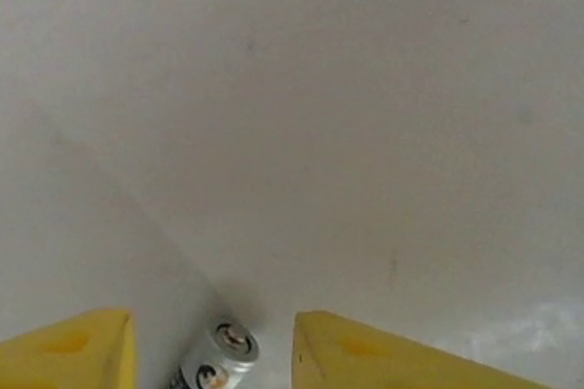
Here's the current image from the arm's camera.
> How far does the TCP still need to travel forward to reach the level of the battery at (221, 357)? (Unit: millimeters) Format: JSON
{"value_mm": 10}
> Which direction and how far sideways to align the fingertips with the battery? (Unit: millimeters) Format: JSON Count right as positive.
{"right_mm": 1}
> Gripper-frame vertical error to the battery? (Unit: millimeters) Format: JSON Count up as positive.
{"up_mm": -13}
